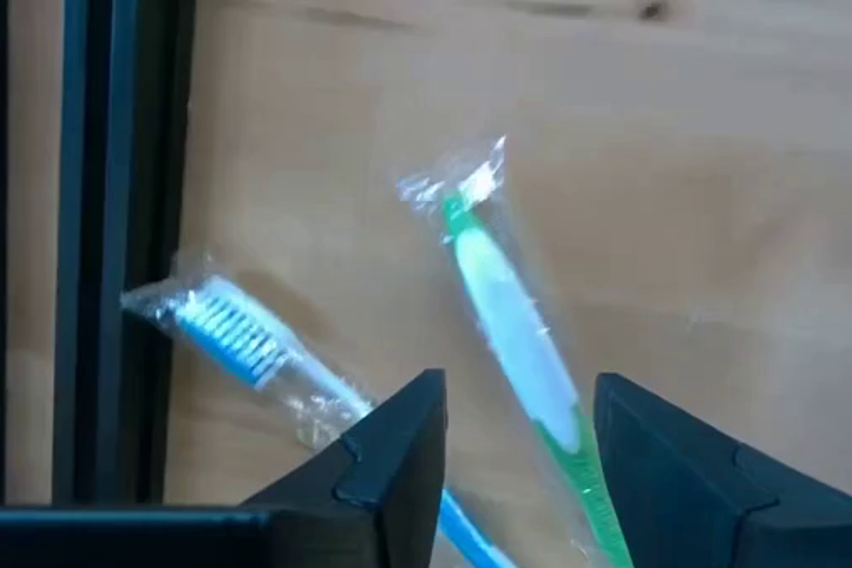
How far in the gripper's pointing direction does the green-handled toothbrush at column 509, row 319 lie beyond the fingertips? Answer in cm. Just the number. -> 3
